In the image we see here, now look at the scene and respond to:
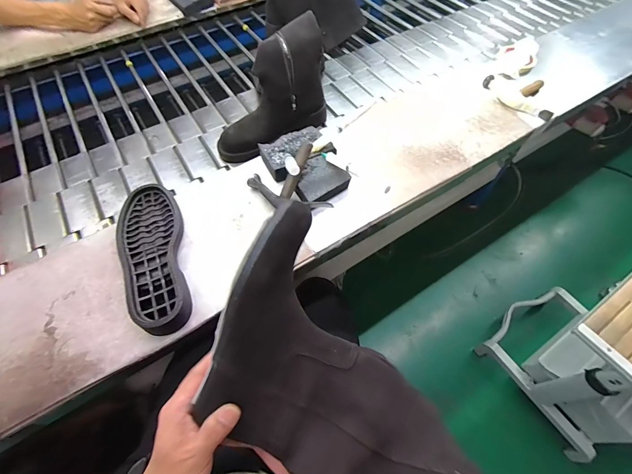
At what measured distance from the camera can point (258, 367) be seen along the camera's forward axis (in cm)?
32.6

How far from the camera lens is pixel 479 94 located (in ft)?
2.543

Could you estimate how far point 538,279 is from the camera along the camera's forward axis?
179.8 cm

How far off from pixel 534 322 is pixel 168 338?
127.4cm

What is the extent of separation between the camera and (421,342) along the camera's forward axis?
3.885ft

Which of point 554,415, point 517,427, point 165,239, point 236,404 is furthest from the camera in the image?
point 517,427

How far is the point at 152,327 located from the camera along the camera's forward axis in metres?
0.452

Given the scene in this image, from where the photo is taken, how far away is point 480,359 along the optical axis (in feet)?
3.739

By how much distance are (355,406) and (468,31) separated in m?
1.195

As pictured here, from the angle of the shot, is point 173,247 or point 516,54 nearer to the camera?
point 173,247

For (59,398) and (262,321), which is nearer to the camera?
(262,321)

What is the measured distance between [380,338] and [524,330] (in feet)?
1.806

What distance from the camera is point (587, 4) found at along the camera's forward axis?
1.082m

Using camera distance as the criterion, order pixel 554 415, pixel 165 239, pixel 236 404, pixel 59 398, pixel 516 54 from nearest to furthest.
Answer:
pixel 236 404 < pixel 59 398 < pixel 165 239 < pixel 516 54 < pixel 554 415

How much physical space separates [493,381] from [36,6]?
5.949 ft

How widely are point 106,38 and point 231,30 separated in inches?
14.56

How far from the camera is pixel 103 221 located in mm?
644

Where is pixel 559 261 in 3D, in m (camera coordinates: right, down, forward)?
(1.326, 0.136, 1.748)

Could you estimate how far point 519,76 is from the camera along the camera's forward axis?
813mm

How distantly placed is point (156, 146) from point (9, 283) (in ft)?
1.282

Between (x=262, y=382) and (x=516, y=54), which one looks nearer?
(x=262, y=382)

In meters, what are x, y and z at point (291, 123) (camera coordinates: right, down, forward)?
(-0.055, -0.255, 0.724)

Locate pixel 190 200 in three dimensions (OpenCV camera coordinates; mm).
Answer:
(-254, -74, 648)
